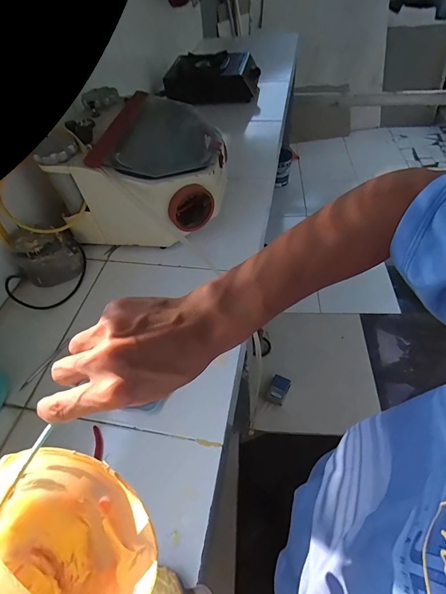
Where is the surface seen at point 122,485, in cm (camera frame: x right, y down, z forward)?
(-8.6, 16.1, 27.3)

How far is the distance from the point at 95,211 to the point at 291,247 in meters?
0.662

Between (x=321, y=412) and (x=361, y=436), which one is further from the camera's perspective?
(x=321, y=412)

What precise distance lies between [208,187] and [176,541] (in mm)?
710

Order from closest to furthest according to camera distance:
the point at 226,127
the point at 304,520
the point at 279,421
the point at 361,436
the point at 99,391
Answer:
the point at 99,391
the point at 361,436
the point at 304,520
the point at 279,421
the point at 226,127

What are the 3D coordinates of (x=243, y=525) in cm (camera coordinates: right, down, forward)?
(7.7, 86.6, 121.4)

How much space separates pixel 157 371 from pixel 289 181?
2.351 m

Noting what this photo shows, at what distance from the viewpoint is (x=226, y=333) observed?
0.251m

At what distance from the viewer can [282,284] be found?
10.47 inches

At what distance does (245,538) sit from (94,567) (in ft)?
3.834

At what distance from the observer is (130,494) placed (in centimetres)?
27.2

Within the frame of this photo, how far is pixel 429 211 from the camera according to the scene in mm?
260

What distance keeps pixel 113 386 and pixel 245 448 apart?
49.54 inches

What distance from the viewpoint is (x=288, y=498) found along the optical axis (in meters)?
1.267

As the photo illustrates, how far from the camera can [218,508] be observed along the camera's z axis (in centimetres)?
117.4

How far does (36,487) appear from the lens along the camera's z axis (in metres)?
0.260

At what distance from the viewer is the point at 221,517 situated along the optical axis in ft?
3.803

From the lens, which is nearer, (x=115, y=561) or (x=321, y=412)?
(x=115, y=561)

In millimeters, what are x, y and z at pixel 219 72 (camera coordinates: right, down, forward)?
(-16, -973, 1388)

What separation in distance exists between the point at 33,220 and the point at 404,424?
3.014ft

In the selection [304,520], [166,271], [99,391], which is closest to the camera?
[99,391]

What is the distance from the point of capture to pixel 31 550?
0.254 metres
